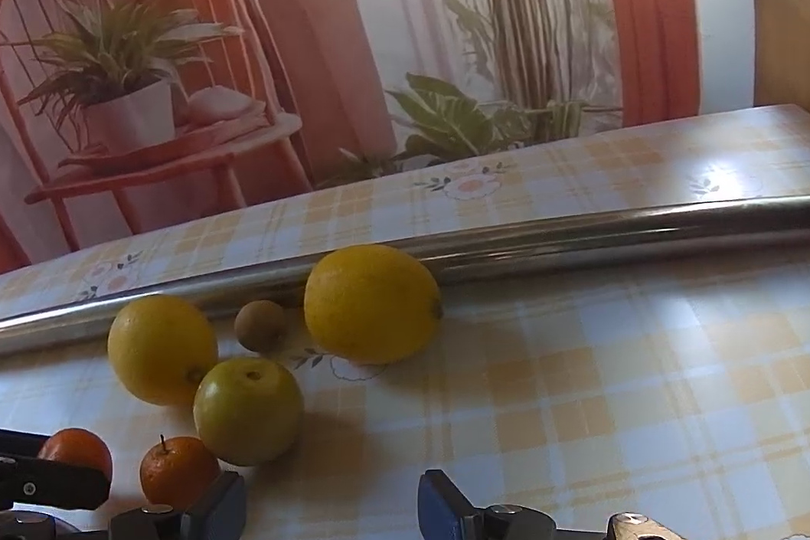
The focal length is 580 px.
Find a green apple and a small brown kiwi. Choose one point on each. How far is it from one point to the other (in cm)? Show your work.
Green apple: at (249, 402), depth: about 23.1 cm
Small brown kiwi: at (262, 319), depth: about 30.1 cm
Offset in the image plane: about 3.7 cm
Depth offset = 30.1 - 23.1 = 7.0 cm
Distance = sqrt(offset in the image plane^2 + depth offset^2) = sqrt(3.7^2 + 7.0^2) = 7.9 cm
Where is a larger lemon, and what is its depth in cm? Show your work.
Pixel: (372, 306)
Edges: (304, 304), (440, 304)
Apparent size = 440 - 304 = 136 px
Real size: about 6.1 cm
Depth = focal length * real size / apparent size = 580 * 6.1 / 136 = 26.0 cm
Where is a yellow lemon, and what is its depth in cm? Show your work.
Pixel: (159, 343)
Edges: (132, 394), (189, 302)
Apparent size = sqrt((189 - 132)^2 + (394 - 302)^2) = 108 px
Real size: about 5.3 cm
Depth = focal length * real size / apparent size = 580 * 5.3 / 108 = 28.5 cm
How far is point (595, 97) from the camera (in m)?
0.565
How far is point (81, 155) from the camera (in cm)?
75.5
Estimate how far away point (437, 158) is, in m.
0.685
